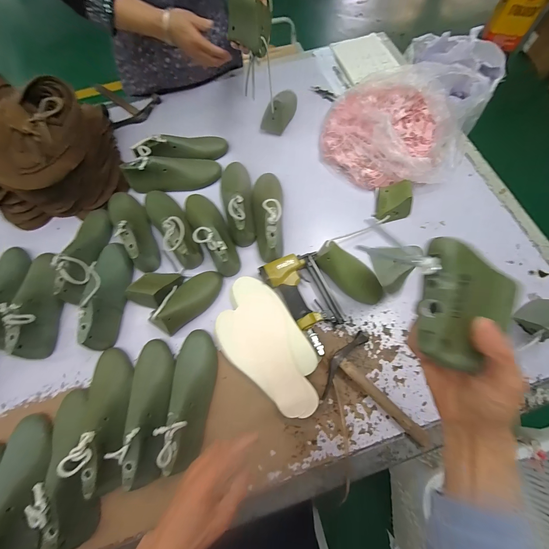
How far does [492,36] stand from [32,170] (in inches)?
111.24

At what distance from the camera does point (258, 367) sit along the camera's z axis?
529 millimetres

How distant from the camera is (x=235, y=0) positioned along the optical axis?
1.689 ft

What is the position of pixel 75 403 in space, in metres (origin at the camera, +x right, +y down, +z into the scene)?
(-0.402, 0.261, 0.516)

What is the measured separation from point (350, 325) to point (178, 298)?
389mm

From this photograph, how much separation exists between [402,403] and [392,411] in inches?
1.81

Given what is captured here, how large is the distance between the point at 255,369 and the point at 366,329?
0.258 metres

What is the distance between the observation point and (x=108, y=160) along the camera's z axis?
0.661 m

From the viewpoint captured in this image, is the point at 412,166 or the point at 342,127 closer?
the point at 412,166

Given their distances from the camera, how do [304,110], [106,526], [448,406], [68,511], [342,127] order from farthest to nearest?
[304,110] → [342,127] → [106,526] → [68,511] → [448,406]

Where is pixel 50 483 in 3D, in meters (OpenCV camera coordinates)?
(-0.373, 0.348, 0.423)

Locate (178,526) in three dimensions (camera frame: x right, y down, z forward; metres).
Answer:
(-0.107, 0.281, 0.284)

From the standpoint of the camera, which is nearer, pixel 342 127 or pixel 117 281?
pixel 117 281

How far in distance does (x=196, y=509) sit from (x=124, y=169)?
71.2 cm

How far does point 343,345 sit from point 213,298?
31.8 cm

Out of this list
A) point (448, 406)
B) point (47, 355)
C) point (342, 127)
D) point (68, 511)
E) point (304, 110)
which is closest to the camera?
point (448, 406)

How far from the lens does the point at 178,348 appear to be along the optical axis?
1.863 ft

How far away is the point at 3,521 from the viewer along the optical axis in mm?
419

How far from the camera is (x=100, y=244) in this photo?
2.071 ft

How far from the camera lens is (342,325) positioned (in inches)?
22.11

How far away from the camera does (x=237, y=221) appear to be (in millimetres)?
590

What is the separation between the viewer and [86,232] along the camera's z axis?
2.067 feet

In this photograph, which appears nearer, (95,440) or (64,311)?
(95,440)
